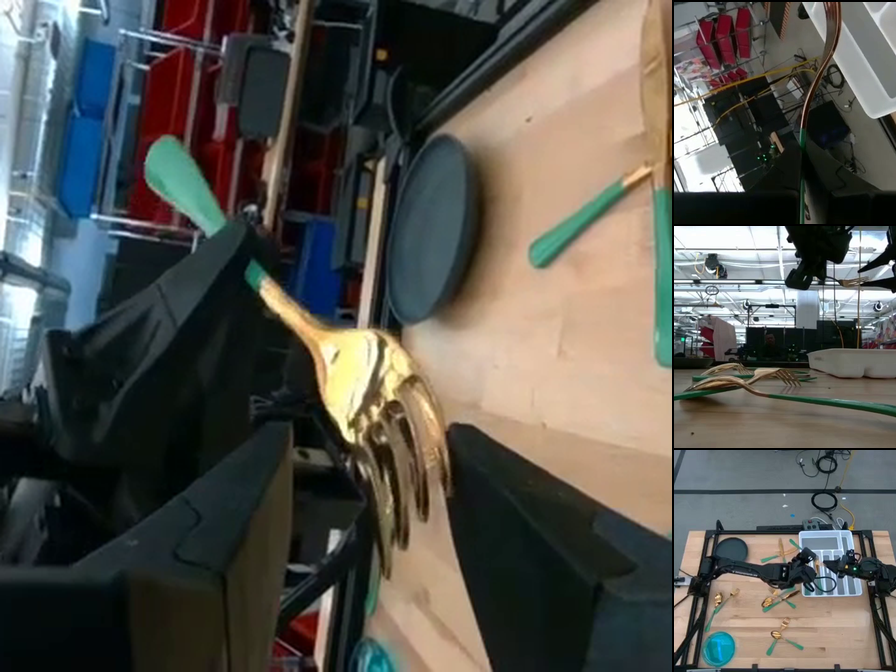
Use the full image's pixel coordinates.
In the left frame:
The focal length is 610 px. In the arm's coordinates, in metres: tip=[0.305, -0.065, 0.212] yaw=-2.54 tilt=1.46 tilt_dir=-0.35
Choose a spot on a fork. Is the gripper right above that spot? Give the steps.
Fork: at (370, 420)
Going straight down, the gripper lands at: (399, 444)
Error right in the image ≈ 0.001 m
Error up in the image ≈ 0.004 m
Image right, in the arm's axes = (cos(yaw), sin(yaw)) = (cos(-2.54), sin(-2.54)) = (-0.824, -0.566)
Image up, in the arm's axes = (-sin(yaw), cos(yaw)) = (0.566, -0.824)
Move = error right * image right + error up * image up = 0.001 * (-0.824, -0.566) + 0.004 * (0.566, -0.824) = (0.001, -0.004) m
Target = tip + move = (0.305, -0.065) + (0.001, -0.004) = (0.306, -0.069) m
Distance to move = sqrt(0.001^2 + (-0.004)^2) = 0.004 m
Lined up (within 0.02 m)? 0.004 < 0.02, so yes
